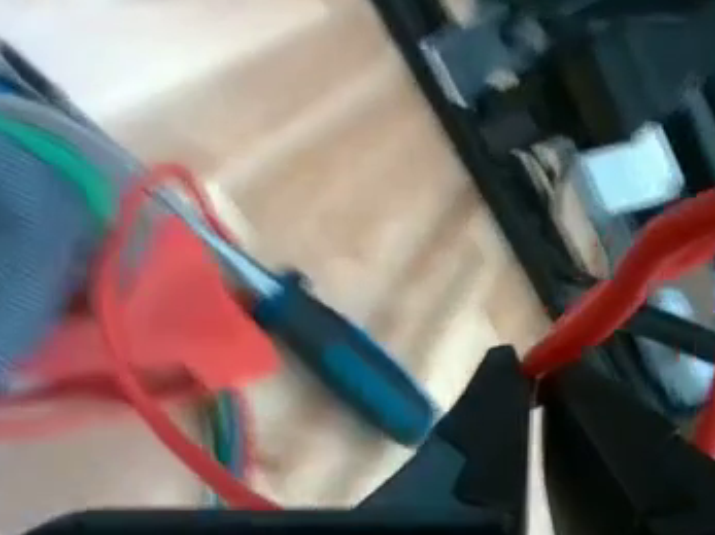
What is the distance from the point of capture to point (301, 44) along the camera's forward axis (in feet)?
1.337

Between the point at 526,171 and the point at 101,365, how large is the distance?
408 mm

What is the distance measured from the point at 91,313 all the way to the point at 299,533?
18.1 cm

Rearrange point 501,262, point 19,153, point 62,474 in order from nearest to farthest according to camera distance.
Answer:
1. point 19,153
2. point 62,474
3. point 501,262

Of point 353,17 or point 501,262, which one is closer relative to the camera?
point 353,17

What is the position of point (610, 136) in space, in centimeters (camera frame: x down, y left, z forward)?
(-9.0, -17.4, 43.8)

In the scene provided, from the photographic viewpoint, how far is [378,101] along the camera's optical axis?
44.8cm

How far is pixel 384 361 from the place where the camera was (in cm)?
32.8

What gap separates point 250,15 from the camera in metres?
0.381

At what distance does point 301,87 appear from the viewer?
39.5 cm

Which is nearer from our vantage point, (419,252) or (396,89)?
(419,252)

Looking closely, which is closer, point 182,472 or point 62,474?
point 62,474

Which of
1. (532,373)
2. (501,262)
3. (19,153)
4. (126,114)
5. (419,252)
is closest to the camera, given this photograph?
(532,373)

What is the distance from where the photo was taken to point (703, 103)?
0.777m

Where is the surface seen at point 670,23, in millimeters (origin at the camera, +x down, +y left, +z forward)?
(-160, -204, 408)

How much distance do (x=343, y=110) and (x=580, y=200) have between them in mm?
318

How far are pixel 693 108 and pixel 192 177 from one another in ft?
2.275

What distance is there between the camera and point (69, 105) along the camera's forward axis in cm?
27.9

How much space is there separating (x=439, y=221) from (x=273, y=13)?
17.0cm

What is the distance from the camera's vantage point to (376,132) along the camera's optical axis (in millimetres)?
436

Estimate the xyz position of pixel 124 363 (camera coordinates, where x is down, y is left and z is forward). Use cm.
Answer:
(2.8, 6.6, 20.4)

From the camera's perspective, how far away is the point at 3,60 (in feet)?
0.837

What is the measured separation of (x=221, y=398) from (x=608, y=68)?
31.8 cm
